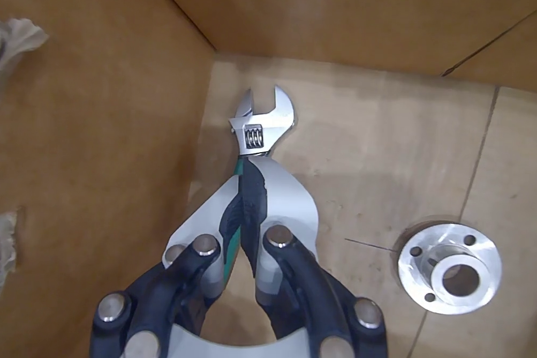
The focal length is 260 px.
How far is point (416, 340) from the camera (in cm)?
15.6
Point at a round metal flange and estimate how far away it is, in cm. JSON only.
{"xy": [448, 266], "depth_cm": 12.9}
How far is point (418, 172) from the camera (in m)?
0.15
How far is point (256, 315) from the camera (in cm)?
18.6
